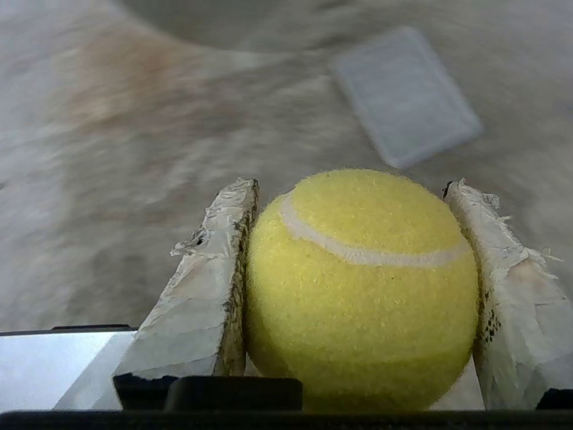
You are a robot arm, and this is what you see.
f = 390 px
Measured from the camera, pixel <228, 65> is 84 cm away.
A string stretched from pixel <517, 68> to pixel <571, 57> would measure 11 cm.
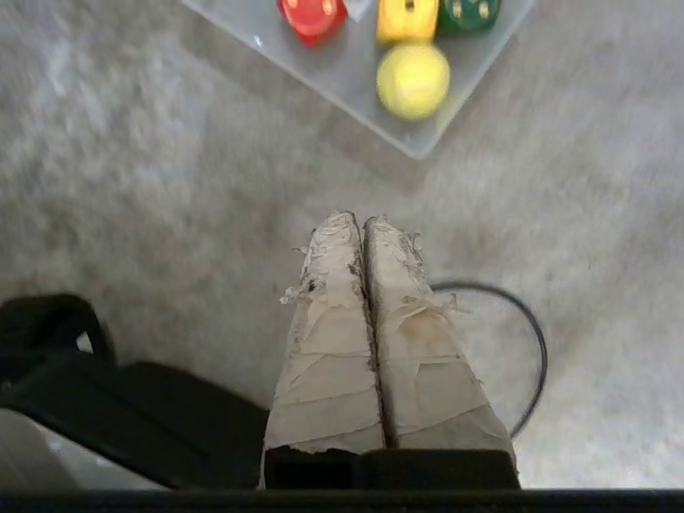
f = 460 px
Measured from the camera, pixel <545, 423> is 56 cm away.
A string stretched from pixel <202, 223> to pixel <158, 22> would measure 20 cm.
